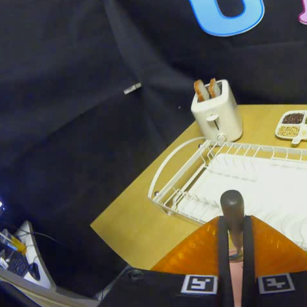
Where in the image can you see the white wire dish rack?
(271, 187)

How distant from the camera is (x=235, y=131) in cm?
59.6

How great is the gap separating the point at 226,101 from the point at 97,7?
843 mm

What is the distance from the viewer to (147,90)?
0.99 meters

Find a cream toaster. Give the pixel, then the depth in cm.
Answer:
(216, 113), 55.5 cm

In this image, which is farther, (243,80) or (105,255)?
(105,255)

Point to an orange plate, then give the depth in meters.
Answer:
(200, 254), 0.096 meters

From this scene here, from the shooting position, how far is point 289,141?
0.49m

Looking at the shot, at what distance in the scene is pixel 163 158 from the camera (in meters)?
0.77

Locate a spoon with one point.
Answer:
(232,209)

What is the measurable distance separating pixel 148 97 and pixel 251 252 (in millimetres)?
985

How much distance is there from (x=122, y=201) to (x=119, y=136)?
0.41m

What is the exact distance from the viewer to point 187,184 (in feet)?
1.83

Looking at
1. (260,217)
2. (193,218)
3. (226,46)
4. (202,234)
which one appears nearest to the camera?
(202,234)

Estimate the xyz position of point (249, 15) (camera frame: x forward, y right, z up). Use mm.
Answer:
(518, 274, 538)

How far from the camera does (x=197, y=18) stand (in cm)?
64.8

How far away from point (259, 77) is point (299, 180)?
51.9cm

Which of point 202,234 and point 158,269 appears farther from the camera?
point 202,234

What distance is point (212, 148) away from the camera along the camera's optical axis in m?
0.63

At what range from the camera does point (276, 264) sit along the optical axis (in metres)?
0.07

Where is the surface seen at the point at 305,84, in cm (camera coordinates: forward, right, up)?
(56.9, 52.0, 28.3)
